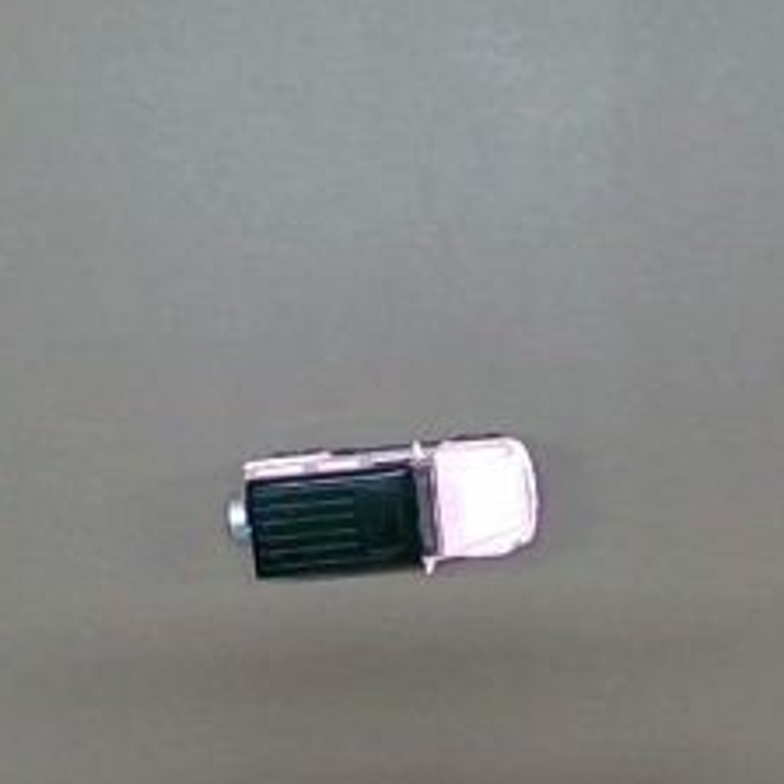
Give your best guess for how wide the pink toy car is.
5.3 cm
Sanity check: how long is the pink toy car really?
13.2 cm
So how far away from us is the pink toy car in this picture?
58.1 cm
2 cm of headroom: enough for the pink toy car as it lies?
no
